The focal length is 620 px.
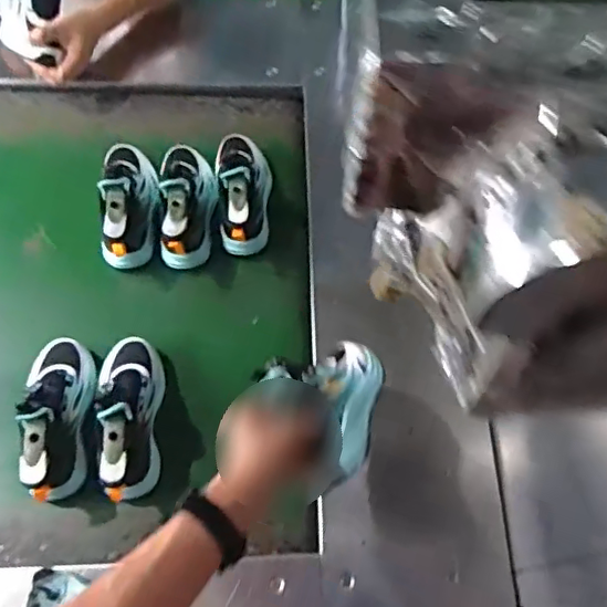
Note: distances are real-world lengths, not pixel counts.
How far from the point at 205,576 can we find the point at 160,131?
849 millimetres

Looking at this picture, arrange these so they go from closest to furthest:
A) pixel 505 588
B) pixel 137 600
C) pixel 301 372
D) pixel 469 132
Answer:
pixel 469 132 < pixel 137 600 < pixel 301 372 < pixel 505 588

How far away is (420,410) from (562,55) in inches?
24.76

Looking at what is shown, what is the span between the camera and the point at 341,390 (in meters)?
0.663

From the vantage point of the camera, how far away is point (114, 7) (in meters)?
1.075

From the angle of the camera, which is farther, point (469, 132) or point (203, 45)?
point (203, 45)

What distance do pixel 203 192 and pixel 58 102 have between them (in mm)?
325

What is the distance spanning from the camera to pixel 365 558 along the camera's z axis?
758 mm

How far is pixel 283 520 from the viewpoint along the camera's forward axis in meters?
0.795

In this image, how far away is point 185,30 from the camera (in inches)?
46.99

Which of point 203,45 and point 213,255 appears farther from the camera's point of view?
point 203,45

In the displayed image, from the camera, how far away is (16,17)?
1046 millimetres

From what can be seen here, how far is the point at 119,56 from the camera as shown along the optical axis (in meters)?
1.180

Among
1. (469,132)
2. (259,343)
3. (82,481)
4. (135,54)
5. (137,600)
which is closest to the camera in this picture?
(469,132)

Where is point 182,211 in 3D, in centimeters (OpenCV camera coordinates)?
(-17.1, -13.0, 90.5)

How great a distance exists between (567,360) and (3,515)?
0.759 m

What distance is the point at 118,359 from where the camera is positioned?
34.00 inches

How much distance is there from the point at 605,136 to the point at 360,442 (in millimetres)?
439

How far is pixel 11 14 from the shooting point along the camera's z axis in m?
1.054

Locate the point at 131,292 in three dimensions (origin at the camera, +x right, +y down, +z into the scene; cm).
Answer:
(-27.1, -1.6, 99.5)

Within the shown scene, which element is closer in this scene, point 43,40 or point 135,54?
point 43,40

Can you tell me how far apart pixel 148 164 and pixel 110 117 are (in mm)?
131

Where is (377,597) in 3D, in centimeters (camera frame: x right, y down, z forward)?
(9.1, 36.2, 73.8)
